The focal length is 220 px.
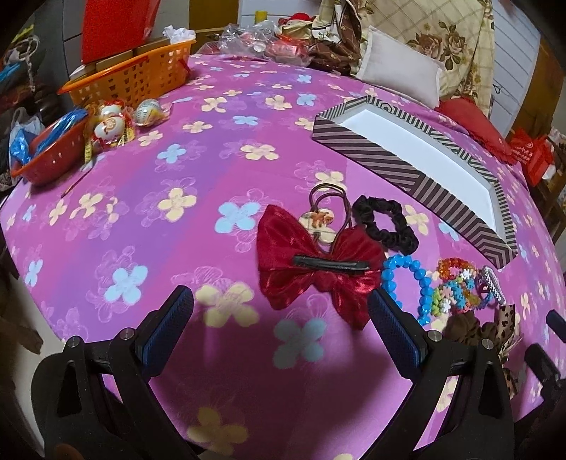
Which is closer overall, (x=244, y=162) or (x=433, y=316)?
(x=433, y=316)

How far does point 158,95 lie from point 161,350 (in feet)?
1.666

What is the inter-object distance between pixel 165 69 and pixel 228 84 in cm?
15.5

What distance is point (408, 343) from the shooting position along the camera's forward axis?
66 mm

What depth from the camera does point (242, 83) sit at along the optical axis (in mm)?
417

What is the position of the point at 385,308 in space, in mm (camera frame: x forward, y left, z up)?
(91, -50, -36)

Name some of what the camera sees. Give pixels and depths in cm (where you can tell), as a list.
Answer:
- small red basket [50, 152]
- orange basket [134, 78]: 26.1 cm
- blue bead bracelet [407, 280]
- red bow clip [318, 272]: 14.5 cm
- black scrunchie [386, 223]: 20.0 cm

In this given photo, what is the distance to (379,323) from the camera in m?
0.095

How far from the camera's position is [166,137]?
0.848ft

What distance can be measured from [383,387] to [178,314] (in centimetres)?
14.2

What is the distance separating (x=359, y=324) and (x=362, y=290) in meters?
0.024

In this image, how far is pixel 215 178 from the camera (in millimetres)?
213

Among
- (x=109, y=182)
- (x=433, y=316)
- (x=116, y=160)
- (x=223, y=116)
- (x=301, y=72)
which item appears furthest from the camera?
(x=301, y=72)

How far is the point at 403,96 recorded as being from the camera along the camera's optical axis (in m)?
0.687

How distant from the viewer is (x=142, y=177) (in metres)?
0.207

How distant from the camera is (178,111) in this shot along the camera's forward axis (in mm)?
301

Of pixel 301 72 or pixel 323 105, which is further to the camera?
pixel 301 72

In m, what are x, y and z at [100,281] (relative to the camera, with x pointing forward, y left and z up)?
(0.134, 0.151, -0.042)
